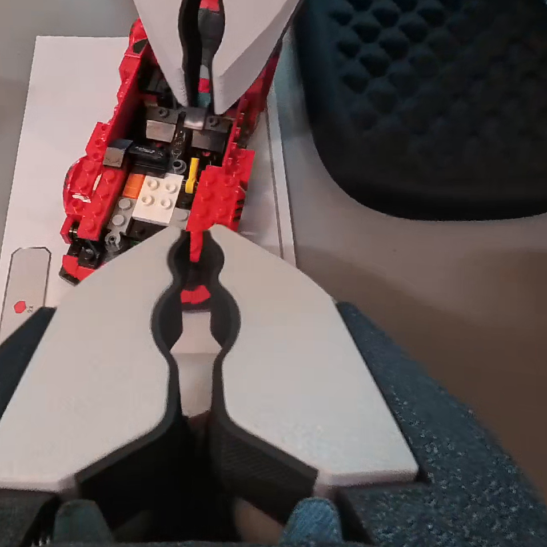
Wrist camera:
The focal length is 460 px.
For the spot at pixel (442, 163) and the spot at pixel (71, 262), which is farther from the camera?
the spot at pixel (442, 163)
For the spot at pixel (316, 206) and the spot at pixel (76, 535), which is farther from the camera?
the spot at pixel (316, 206)
For the spot at pixel (385, 74) and the spot at pixel (65, 432), which is farther from the camera?
the spot at pixel (385, 74)
